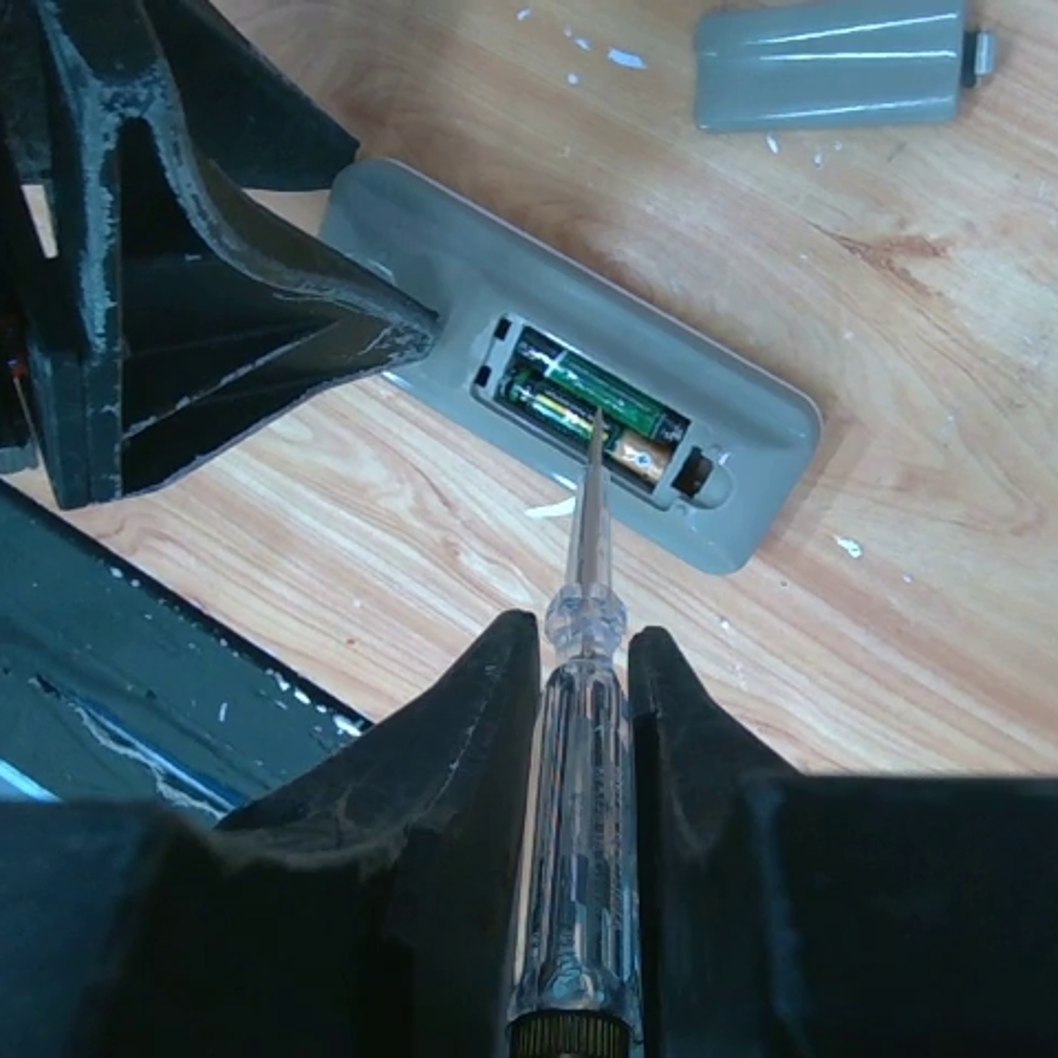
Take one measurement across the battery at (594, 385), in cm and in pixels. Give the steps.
Real size ≈ 4.4 cm
Opposite edges: (519, 340), (681, 438)
Size in the image = √((681 − 519)² + (438 − 340)²) = 189 px
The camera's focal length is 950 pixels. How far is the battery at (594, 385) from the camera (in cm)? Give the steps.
Depth = focal length × real size ÷ size in the image = 950 × 4.4 ÷ 189 = 22.1 cm
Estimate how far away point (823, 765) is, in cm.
26.0
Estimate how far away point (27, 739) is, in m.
0.365
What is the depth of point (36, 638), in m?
0.345
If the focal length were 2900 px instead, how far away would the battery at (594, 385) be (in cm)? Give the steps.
Depth = focal length × real size ÷ size in the image = 2900 × 4.4 ÷ 189 = 67.5 cm
